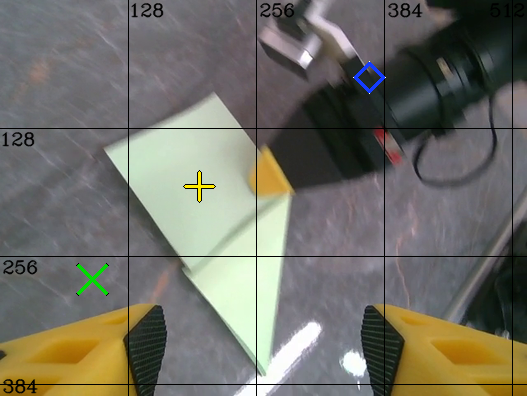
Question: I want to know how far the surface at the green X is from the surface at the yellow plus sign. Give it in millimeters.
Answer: 97mm

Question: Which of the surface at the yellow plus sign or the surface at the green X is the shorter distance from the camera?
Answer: the surface at the green X

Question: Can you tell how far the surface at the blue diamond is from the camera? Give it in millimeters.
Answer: 173mm

